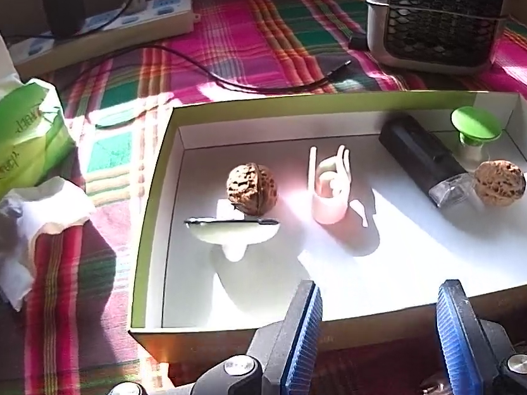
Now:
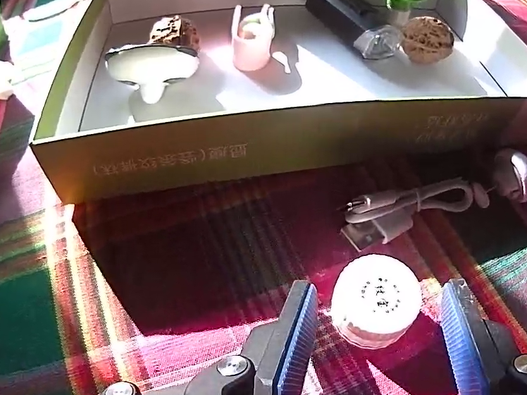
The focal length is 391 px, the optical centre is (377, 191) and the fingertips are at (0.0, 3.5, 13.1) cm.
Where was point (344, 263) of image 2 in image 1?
out of view
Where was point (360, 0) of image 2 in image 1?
[435, 140]
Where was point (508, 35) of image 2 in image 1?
out of view
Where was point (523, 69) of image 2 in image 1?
out of view
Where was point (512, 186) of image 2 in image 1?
out of view
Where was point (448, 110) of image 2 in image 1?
[515, 294]
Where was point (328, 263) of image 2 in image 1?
out of view
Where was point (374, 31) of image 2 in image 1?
[449, 182]
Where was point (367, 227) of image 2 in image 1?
out of view
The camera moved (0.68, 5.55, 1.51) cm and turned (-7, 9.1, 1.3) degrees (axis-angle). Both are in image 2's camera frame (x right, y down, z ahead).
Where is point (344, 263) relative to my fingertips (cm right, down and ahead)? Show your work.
In image 1: out of view, so can't triangulate
Estimated depth ≈ 13.9 cm
Right of the camera = (x - centre x) * depth / focal length = (344 - 377) * 13.9 / 391 = -1.2 cm
Down from the camera = (y - centre y) * depth / focal length = (263 - 191) * 13.9 / 391 = 2.6 cm
Offset = (right, down, depth) - fingertips = (-1.2, 2.6, 13.9) - (0.0, 3.5, 13.1) = (-1.2, -0.9, 0.8) cm
Between the fingers? maybe
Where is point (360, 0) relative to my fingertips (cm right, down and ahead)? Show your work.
In image 1: (435, 140)
Lens distortion: too large to triangulate
Estimated depth ≈ 21.7 cm
Right of the camera ≈ -1.0 cm
Down from the camera ≈ -11.6 cm
Offset = (right, down, depth) - fingertips = (-1.0, -11.6, 21.7) - (0.0, 3.5, 13.1) = (-1.0, -15.1, 8.6) cm
Between the fingers? no
